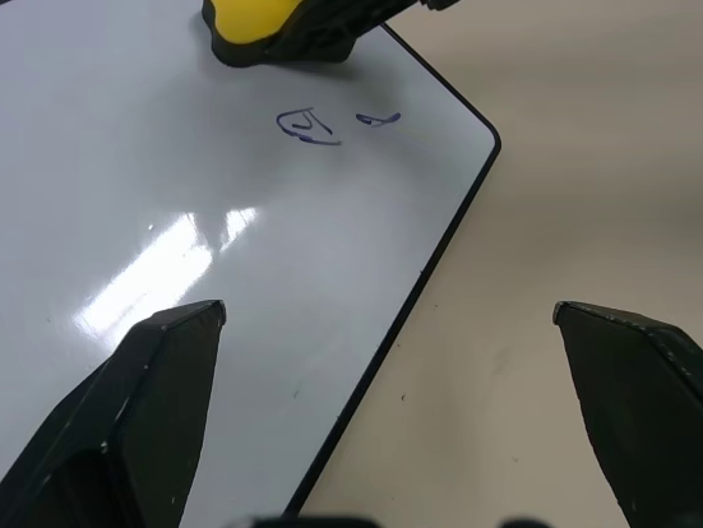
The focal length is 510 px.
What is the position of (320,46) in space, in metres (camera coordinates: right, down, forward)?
(-0.014, -0.098, 0.228)

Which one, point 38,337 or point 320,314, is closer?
point 38,337

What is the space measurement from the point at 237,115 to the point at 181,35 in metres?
0.045

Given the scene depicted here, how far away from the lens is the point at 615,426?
0.080m

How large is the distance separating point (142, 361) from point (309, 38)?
19.2 centimetres

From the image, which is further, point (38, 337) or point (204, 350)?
point (38, 337)

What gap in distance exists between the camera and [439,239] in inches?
9.92

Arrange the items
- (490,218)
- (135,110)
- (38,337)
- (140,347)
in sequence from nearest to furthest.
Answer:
(140,347)
(38,337)
(135,110)
(490,218)

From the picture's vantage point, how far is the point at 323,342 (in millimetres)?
193

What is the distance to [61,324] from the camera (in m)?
0.147

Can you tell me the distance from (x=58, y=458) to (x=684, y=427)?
0.078 metres

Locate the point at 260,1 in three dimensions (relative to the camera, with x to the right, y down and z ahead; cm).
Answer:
(-3.8, -11.2, 21.4)

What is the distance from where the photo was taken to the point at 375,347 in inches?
8.08

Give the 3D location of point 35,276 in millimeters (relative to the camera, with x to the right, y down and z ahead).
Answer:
(-95, 4, 149)

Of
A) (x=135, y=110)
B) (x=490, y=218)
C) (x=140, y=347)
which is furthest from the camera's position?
(x=490, y=218)

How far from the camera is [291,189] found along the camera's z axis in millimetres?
214

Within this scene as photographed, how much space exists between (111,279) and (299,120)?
113 millimetres

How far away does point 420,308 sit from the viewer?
230 millimetres

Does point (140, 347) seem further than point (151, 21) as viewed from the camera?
No

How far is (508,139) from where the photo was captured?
31.7 cm

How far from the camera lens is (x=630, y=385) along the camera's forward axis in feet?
0.250

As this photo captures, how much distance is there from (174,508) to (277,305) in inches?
4.62

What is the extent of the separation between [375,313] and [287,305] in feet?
0.134
